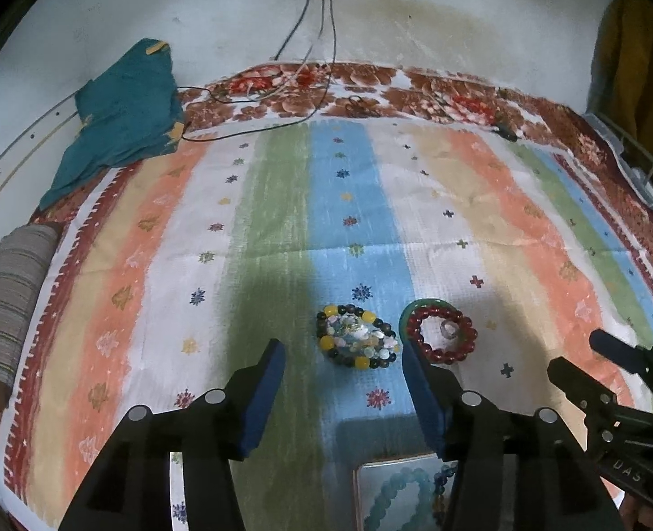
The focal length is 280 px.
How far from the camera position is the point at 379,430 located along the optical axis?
20.6 centimetres

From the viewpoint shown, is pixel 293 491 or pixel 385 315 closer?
pixel 293 491

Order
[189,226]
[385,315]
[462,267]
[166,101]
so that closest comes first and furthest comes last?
[385,315]
[462,267]
[189,226]
[166,101]

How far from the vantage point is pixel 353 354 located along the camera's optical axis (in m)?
0.252

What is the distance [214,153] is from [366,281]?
16.49 inches

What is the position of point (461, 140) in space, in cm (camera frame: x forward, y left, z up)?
(54.2, -31.1, 29.9)

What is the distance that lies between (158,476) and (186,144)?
26.33 inches

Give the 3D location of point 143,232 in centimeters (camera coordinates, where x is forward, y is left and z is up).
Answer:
(36.3, 28.9, 5.5)

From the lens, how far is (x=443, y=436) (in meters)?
0.058

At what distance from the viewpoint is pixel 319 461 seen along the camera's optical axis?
0.187m

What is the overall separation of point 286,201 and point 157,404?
0.313 m

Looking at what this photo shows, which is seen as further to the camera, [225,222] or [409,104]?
[409,104]

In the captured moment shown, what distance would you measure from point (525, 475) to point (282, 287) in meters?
0.282

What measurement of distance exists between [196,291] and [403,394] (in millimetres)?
248

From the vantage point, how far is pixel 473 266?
31.1 centimetres

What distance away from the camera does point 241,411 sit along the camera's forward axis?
70 mm

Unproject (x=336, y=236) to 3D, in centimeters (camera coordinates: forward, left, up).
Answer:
(34.9, -1.3, 3.7)

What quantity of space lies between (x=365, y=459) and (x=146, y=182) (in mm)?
586

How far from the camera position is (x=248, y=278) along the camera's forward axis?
12.14 inches

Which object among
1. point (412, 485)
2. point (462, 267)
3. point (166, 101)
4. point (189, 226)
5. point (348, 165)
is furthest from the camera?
point (166, 101)

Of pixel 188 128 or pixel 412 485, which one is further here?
pixel 188 128

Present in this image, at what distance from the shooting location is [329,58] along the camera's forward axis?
710mm

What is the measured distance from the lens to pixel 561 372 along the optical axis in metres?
0.106
